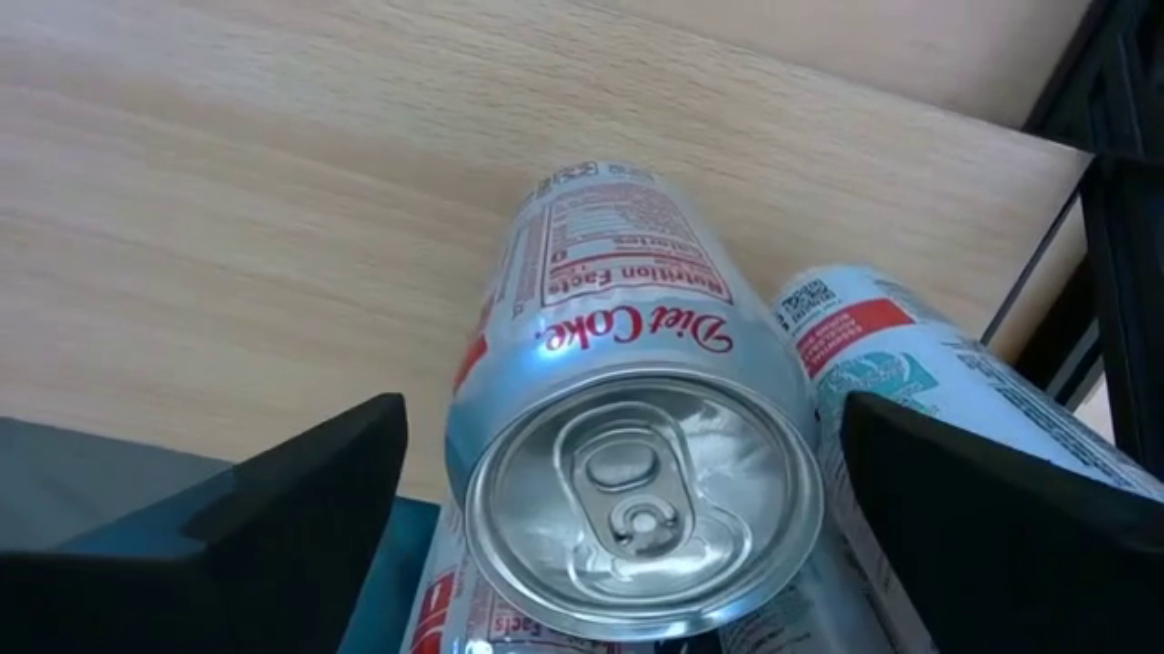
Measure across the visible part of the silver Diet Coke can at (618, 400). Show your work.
Actual size ≈ 5.8 cm
Edges: (450, 417), (808, 382)
Size in pixels = sqrt((808 - 450)^2 + (417 - 382)^2) = 360 px
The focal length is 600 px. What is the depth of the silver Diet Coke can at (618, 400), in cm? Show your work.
Depth = focal length * actual size / size in pixels = 600 * 5.8 / 360 = 9.7 cm
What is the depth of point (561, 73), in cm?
17.7
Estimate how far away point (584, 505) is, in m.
0.09
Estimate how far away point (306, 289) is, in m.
0.21
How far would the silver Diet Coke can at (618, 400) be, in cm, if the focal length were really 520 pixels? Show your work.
Depth = focal length * actual size / size in pixels = 520 * 5.8 / 360 = 8.4 cm
